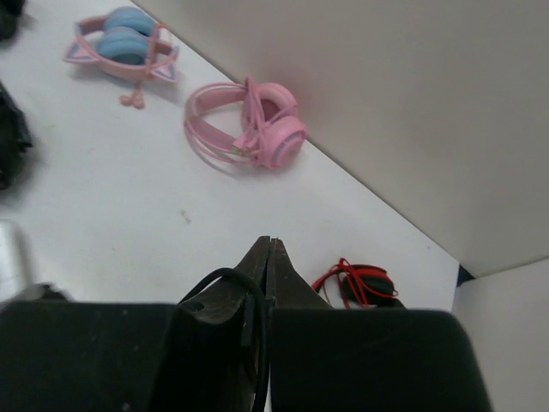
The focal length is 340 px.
What depth does the camera see pixel (x=486, y=304) at?

708 mm.

If I'm looking through this camera, how far away is pixel (x=41, y=212)?

453 mm.

What's the depth to pixel (x=376, y=396)?

29 mm.

Find the depth of pixel (x=10, y=184).

422 mm.

